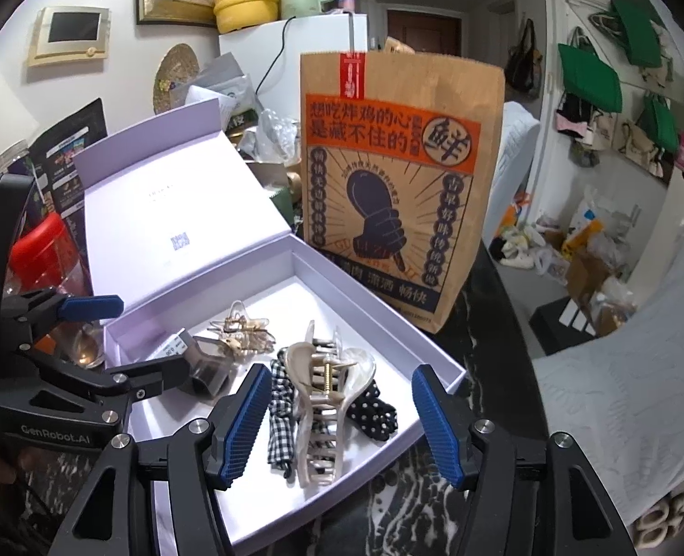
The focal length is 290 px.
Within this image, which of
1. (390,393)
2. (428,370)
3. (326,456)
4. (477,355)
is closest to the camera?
(428,370)

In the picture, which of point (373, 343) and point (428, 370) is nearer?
point (428, 370)

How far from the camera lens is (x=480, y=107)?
137 millimetres

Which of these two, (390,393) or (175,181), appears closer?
(390,393)

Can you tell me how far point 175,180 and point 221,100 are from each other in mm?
258

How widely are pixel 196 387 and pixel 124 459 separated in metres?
0.173

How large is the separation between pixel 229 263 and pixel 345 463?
0.207 m

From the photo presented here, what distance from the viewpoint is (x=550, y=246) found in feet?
4.988

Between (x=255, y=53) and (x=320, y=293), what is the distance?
2.984 feet

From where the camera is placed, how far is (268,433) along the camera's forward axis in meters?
0.187

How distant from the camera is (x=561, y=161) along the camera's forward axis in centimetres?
130.7

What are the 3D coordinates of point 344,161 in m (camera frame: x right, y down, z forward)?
(0.002, -0.094, 0.218)

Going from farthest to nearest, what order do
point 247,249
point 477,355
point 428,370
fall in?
point 247,249 → point 477,355 → point 428,370

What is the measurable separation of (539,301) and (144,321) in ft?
5.366

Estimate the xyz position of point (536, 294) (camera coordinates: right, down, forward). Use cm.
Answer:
(107.5, 7.7, 131.5)

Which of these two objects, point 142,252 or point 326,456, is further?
point 142,252

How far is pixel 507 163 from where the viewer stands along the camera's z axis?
38.0 centimetres

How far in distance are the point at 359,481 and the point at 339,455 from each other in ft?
0.084

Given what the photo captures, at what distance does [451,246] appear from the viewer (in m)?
0.202

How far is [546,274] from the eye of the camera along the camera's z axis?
4.692 feet

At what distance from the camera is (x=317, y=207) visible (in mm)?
256

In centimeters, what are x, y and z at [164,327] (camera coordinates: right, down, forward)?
(-17.8, 4.7, 24.5)

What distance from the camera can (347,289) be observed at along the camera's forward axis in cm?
24.7
